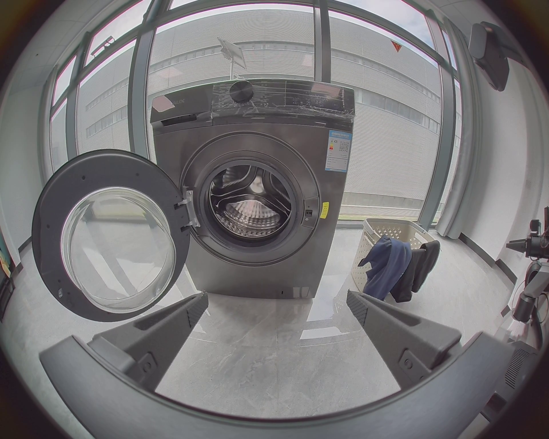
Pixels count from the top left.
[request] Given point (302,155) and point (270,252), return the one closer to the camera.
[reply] point (302,155)
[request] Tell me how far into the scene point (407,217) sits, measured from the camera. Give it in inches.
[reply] 54.1in
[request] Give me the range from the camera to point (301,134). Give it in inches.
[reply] 13.7in
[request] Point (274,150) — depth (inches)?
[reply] 14.8in
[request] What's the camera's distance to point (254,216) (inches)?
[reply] 30.3in
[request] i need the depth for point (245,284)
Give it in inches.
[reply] 24.1in
